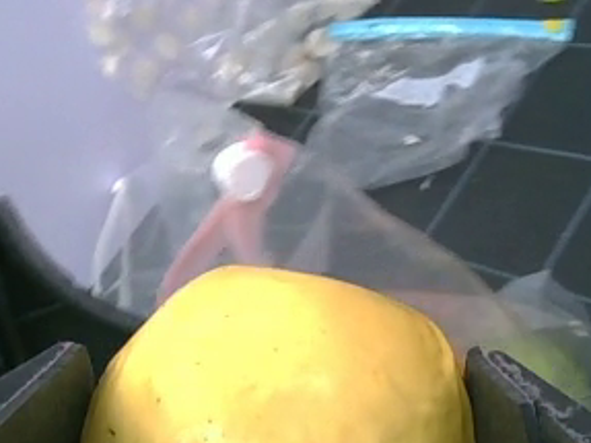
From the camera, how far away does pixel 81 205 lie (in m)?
0.842

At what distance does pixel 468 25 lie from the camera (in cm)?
70.8

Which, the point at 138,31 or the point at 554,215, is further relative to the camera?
the point at 138,31

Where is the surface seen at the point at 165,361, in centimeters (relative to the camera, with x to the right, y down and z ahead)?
(-2.0, 2.2, 12.3)

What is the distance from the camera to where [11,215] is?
26.5cm

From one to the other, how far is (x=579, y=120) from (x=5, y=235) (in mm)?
471

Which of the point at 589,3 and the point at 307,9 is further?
the point at 307,9

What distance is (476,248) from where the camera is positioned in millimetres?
581

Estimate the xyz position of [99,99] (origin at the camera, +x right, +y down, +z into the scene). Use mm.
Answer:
(-200, -123, 833)

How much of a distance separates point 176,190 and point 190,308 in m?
0.646

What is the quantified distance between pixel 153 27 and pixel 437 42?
285 mm

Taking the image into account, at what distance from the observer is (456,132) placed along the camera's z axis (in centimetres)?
63.4

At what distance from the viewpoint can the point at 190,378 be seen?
0.392 feet

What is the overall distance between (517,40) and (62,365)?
60.7 centimetres

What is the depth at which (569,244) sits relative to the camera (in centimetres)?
54.2

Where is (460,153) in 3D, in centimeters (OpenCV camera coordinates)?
(12.6, -5.1, 62.2)

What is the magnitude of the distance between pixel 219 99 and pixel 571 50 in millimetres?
319

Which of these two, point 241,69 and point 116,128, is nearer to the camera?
point 241,69

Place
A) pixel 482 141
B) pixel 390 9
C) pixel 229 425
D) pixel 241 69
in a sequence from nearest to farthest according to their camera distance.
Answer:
pixel 229 425 → pixel 482 141 → pixel 241 69 → pixel 390 9

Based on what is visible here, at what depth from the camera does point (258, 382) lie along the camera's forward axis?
0.118 m

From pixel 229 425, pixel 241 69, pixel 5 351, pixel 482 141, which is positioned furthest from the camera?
pixel 241 69

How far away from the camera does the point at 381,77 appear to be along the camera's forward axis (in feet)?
2.406

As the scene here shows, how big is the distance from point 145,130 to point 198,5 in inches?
5.66
